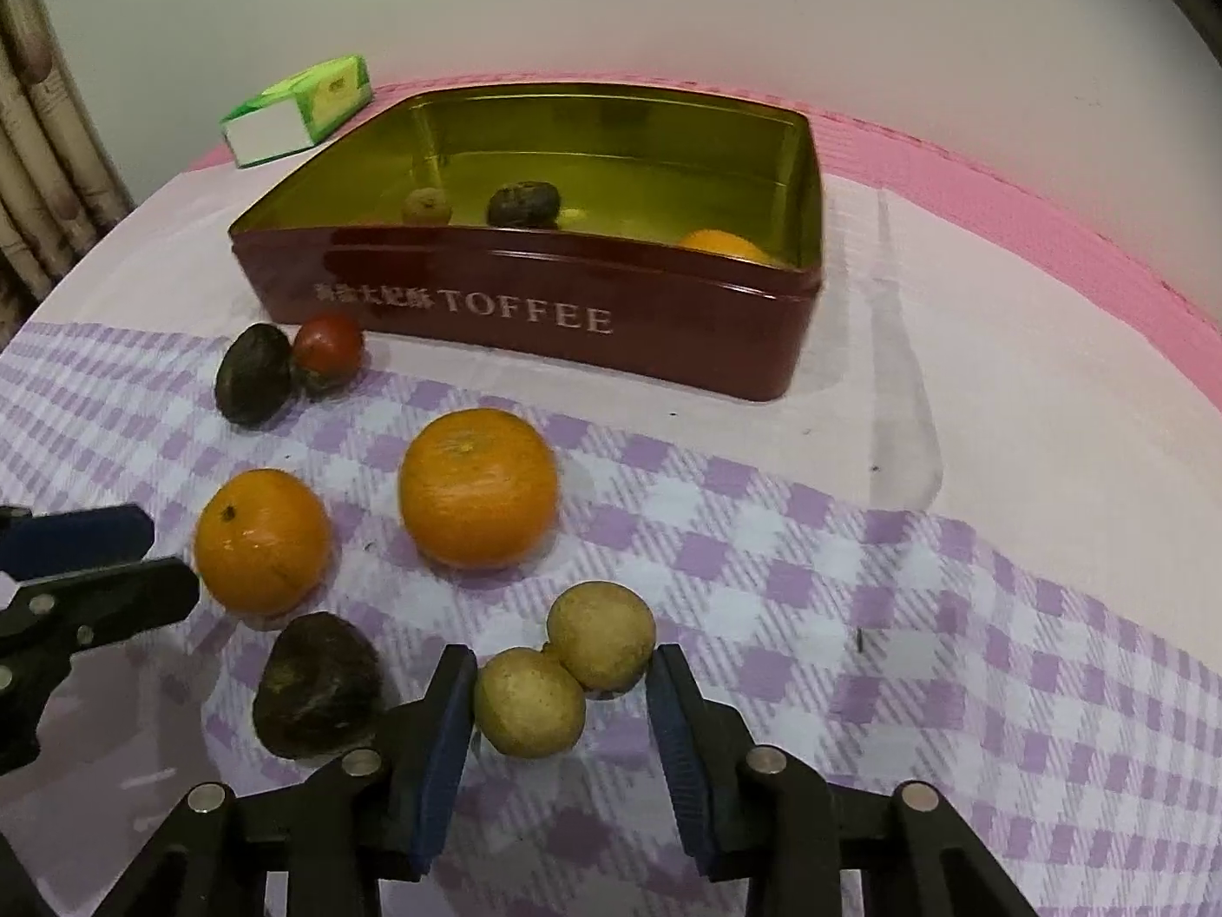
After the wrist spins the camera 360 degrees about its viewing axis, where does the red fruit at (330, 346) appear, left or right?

Left.

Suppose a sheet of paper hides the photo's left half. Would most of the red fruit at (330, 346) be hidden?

Yes.

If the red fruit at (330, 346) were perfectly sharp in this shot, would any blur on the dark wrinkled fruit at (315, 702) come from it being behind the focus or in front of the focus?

In front of the focus.

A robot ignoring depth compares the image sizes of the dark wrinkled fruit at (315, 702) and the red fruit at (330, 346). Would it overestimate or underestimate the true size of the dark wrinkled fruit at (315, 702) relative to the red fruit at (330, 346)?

Overestimate.

